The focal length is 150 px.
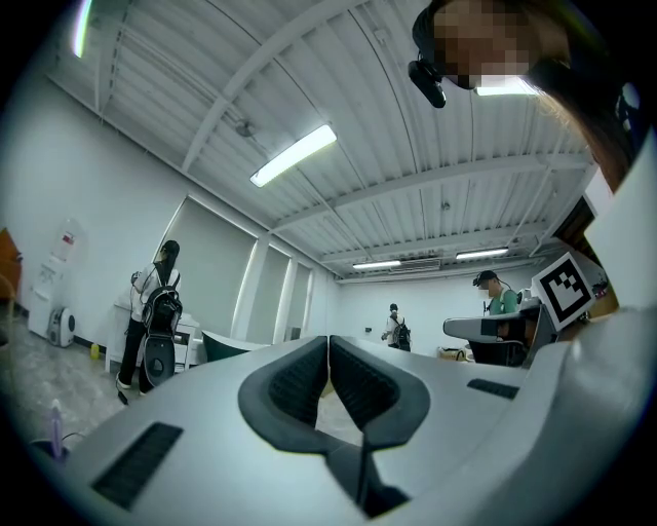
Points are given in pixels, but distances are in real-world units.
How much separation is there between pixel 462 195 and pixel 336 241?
2.930 m

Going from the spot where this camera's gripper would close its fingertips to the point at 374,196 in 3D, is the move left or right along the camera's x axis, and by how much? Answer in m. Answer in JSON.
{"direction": "right", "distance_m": 0.659}

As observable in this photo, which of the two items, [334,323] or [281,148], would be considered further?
[334,323]

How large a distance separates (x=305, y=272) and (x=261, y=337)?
226.9 centimetres

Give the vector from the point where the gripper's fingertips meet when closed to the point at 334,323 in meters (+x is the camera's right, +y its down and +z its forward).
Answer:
(0.184, 2.224, 5.428)

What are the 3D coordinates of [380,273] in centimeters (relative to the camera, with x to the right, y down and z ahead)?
(171.0, 39.4, 500.9)

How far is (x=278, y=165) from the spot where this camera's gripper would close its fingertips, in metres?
2.001

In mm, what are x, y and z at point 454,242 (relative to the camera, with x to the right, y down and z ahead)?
(2813, -428, 2923)

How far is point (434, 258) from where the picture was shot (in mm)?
3655

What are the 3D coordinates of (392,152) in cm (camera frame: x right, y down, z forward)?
(81.3, -140.0, 166.1)

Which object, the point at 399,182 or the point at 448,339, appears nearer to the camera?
the point at 399,182

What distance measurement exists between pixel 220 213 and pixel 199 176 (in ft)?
2.634

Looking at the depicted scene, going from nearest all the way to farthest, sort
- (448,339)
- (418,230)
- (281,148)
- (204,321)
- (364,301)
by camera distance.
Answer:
(281,148) → (204,321) → (418,230) → (448,339) → (364,301)

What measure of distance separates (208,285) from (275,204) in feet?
6.532

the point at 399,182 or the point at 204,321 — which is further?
the point at 204,321

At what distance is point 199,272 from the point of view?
230.4 cm

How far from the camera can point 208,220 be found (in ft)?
8.112

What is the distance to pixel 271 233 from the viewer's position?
365.6 cm

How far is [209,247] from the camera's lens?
2.492m

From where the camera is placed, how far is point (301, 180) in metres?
2.286

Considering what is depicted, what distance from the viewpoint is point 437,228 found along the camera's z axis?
114.11 inches

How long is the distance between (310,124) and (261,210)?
2.077 m

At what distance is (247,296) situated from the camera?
2979 mm

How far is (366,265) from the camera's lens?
4225mm

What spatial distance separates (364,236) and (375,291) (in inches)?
90.90

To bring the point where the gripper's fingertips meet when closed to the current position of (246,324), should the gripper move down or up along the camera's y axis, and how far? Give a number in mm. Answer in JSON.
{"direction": "down", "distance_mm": 1235}

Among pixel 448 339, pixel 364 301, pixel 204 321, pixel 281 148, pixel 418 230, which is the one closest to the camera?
pixel 281 148
